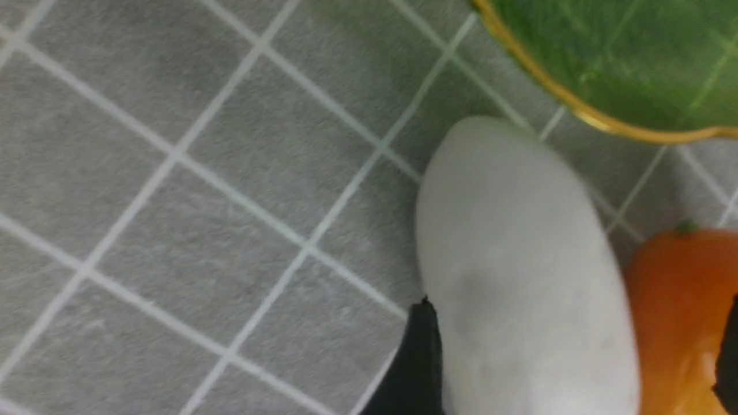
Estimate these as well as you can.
**I'd like the distance from the camera to the point at column 595, row 52. In cm, please. Roughly is fine.**
19cm.

**What's the straight distance from the point at column 595, row 52 over to the point at column 611, row 366, in cm? Roughly is fine.**
11cm.

**I want to know how far the point at column 132, row 108 is from the camera. In cm, please. Roughly is fine.**
14cm.

**What is the Euclidean distance between the point at column 132, row 108 and the point at column 667, row 384, in cm? Roughly is fine.**
18cm.

**Estimate depth: the point at column 627, row 132. In cm, please. Roughly is fine.**
15cm.

**Tell me the distance from the viewpoint to the point at column 667, row 384. In cm, please. Roughly is fine.**
17cm.

**The point at column 627, row 132 to the point at column 287, row 155, how far, in cm? Roughly is fine.**
10cm.

**The point at column 287, row 155 — depth, in cm? Roughly is fine.**
16cm.

